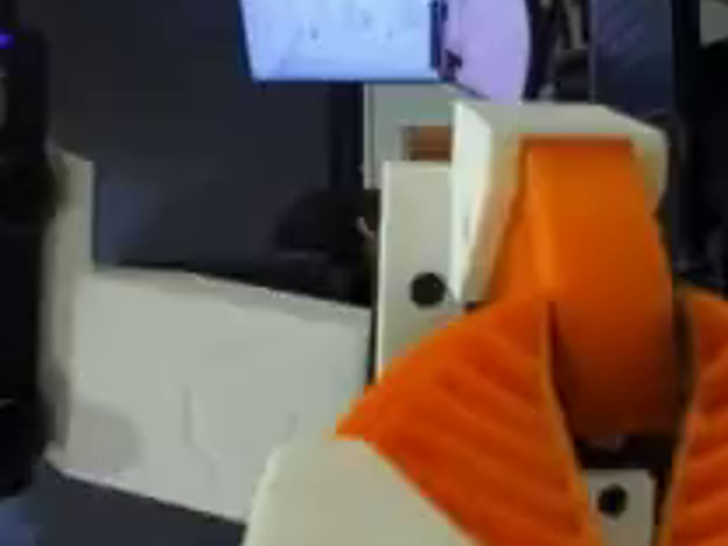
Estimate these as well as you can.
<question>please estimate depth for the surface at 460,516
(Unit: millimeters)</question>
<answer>It's 124 mm away.</answer>
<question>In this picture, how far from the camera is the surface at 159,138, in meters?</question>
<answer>2.116 m or so.</answer>
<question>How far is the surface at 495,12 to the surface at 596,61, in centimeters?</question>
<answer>It's about 62.2 cm.</answer>
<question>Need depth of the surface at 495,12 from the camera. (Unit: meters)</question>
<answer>Close to 1.569 m.</answer>
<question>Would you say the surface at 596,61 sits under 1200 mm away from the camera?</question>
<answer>Yes</answer>
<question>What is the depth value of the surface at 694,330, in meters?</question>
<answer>That's 0.158 m.</answer>
